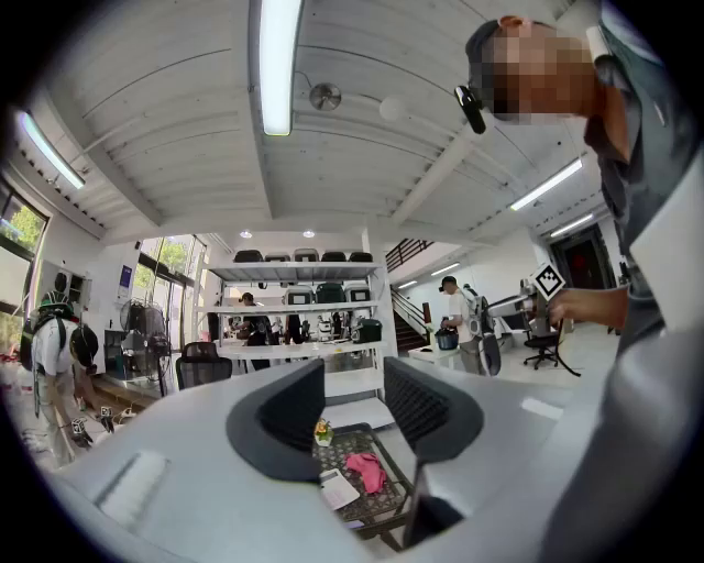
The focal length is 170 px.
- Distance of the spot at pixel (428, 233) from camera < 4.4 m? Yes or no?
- Yes
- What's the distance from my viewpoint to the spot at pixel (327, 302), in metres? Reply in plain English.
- The depth of the spot at pixel (327, 302) is 1.737 m.
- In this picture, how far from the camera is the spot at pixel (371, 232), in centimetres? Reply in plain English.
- The range from the camera to the spot at pixel (371, 232) is 248.6 cm.
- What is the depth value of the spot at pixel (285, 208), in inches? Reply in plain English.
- The spot at pixel (285, 208) lies at roughly 86.8 in from the camera.
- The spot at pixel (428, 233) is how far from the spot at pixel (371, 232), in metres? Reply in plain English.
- The 3D distance between the spot at pixel (371, 232) and the spot at pixel (428, 233) comes to 1.305 m.
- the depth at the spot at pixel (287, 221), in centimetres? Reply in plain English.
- Measured from the camera, the spot at pixel (287, 221) is 218.9 cm away.
